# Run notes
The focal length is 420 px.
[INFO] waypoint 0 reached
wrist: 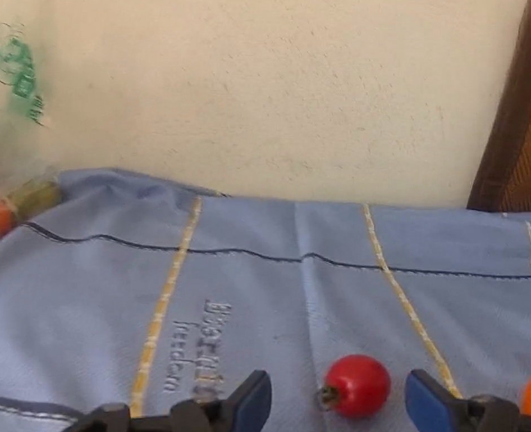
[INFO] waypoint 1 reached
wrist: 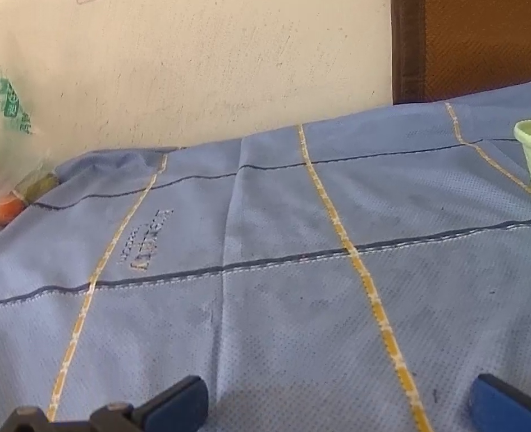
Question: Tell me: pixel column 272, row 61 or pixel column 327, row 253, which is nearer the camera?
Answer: Pixel column 327, row 253

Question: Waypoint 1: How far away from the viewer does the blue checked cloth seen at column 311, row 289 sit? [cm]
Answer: Roughly 20.5 centimetres

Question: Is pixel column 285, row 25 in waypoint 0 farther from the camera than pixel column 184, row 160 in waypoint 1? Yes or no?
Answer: No

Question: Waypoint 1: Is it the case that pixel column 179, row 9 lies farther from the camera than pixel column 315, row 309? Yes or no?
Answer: Yes

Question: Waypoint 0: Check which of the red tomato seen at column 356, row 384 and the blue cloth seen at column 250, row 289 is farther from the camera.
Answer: The blue cloth

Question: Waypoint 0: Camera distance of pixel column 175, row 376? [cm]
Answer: Roughly 18.6 centimetres

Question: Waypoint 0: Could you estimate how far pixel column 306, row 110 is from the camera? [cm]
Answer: Roughly 36.7 centimetres

